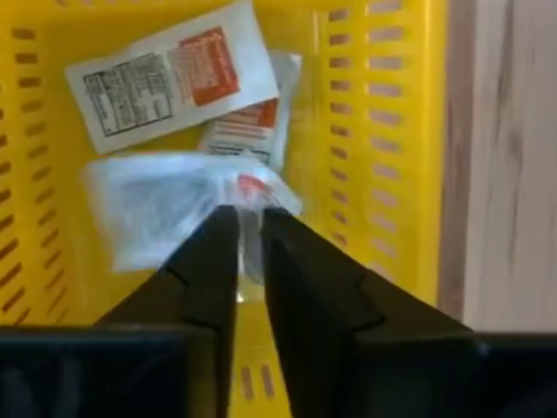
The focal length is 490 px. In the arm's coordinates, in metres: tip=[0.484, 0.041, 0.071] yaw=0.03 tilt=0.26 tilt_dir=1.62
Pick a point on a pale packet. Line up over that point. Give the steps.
Pale packet: at (153, 203)
Spot straight below the gripper: (242, 202)
Gap right in the picture ≈ -0.029 m
Gap up in the picture ≈ -0.001 m
Picture right, in the arm's axes = (cos(yaw), sin(yaw)) = (cos(0.03), sin(0.03)) = (1.000, 0.030)
Picture up, in the arm's axes = (-sin(yaw), cos(yaw)) = (-0.030, 1.000)
Move = gap right * picture right + gap up * picture up = -0.029 * (1.000, 0.030) + (-0.001) * (-0.030, 1.000) = (-0.029, -0.002) m
New position = tip + move = (0.484, 0.041) + (-0.029, -0.002) = (0.455, 0.039) m
Distance to move = sqrt((-0.029)^2 + (-0.002)^2) = 0.029 m
Already lined up (within 0.02 m)? 0.029 >= 0.02, so no
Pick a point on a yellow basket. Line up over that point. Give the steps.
Yellow basket: at (383, 105)
Spot straight below the gripper: (242, 202)
Gap right in the picture ≈ 0.034 m
Gap up in the picture ≈ 0.030 m
Picture right, in the arm's axes = (cos(yaw), sin(yaw)) = (cos(0.03), sin(0.03)) = (1.000, 0.030)
Picture up, in the arm's axes = (-sin(yaw), cos(yaw)) = (-0.030, 1.000)
Move = gap right * picture right + gap up * picture up = 0.034 * (1.000, 0.030) + 0.030 * (-0.030, 1.000) = (0.033, 0.031) m
New position = tip + move = (0.484, 0.041) + (0.033, 0.031) = (0.517, 0.072) m
Distance to move = sqrt(0.033^2 + 0.031^2) = 0.045 m
Already lined up (within 0.02 m)? 0.045 >= 0.02, so no
